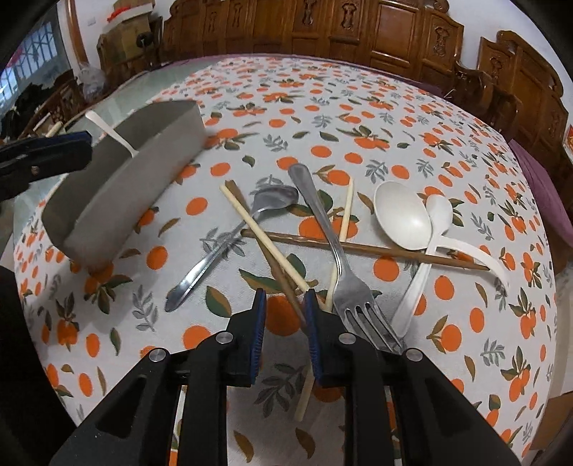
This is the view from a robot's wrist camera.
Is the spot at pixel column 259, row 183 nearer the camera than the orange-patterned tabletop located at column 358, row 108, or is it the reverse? spot at pixel column 259, row 183
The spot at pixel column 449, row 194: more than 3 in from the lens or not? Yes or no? yes
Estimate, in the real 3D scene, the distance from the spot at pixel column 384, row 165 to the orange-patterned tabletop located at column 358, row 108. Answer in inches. 5.6
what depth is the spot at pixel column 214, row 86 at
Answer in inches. 13.8
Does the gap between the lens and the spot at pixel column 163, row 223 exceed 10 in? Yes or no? no
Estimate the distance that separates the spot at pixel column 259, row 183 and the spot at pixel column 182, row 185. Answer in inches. 3.1
